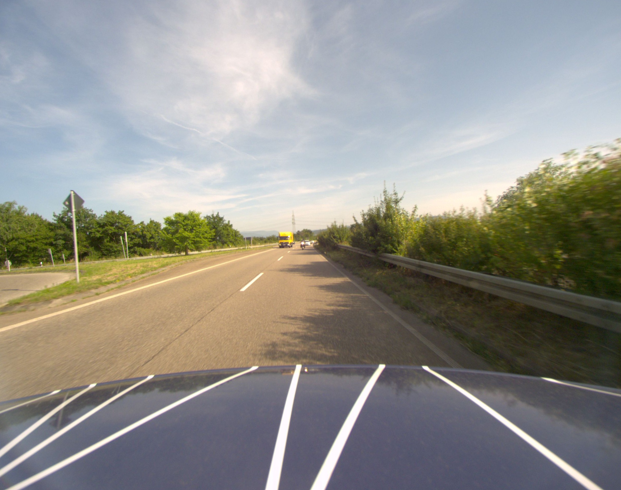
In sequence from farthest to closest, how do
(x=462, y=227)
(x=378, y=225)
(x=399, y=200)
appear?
(x=399, y=200)
(x=378, y=225)
(x=462, y=227)

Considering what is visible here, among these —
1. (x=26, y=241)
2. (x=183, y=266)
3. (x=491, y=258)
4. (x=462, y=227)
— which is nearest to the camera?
(x=491, y=258)

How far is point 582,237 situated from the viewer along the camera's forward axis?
288 cm

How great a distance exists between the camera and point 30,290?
34.7 ft

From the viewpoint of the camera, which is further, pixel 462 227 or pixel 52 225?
pixel 52 225

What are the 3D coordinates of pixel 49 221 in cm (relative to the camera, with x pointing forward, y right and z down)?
(3885, -4343, -390)

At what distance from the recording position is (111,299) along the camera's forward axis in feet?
24.0

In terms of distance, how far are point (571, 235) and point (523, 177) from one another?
80.2 feet

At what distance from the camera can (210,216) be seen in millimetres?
53420

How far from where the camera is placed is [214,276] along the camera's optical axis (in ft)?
38.1

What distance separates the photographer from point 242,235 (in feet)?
199

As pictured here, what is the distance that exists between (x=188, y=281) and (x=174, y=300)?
12.3ft

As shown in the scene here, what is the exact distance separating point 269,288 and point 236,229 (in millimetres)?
55203

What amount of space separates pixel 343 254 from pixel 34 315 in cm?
1719

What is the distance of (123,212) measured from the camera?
38192 mm

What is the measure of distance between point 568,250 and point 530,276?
118 centimetres

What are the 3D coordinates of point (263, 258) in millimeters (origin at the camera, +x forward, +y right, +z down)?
(22593, -4350, 1235)

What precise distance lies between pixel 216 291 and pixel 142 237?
149 ft

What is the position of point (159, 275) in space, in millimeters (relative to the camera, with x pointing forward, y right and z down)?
(12664, -8003, 1597)

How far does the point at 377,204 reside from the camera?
11.1 metres

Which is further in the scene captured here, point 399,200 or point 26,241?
point 26,241

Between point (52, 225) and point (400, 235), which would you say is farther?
point (52, 225)

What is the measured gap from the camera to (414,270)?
6.90 metres
